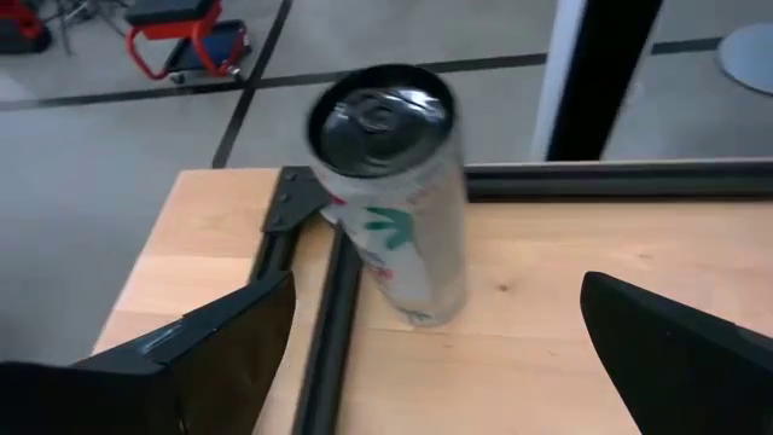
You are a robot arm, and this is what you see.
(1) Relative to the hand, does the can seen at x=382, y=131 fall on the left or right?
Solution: Left
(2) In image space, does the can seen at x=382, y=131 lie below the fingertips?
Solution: No
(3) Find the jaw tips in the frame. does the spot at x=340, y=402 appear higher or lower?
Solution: Lower
